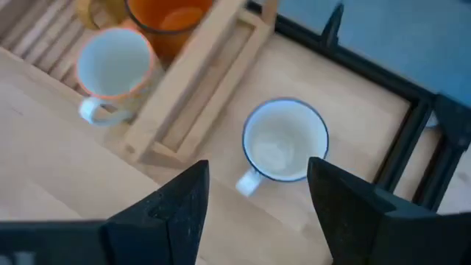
Reading the scene right to left like a line of text, which comes first, the black frame rail at <452, 112> or the white mug at <118, 66>?
the black frame rail
If I crop the image to keep only what lies left of the gripper, will the black frame rail at <452, 112> still be in the crop?
no
